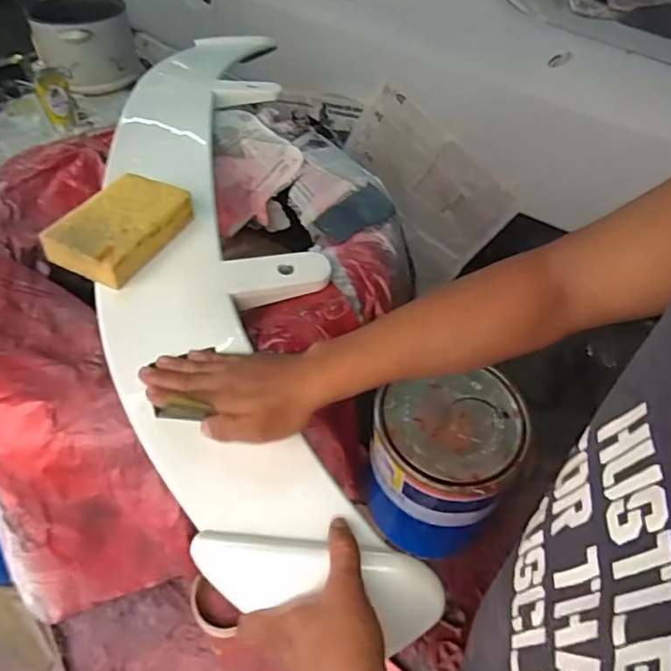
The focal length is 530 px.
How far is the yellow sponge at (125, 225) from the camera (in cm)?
64.7
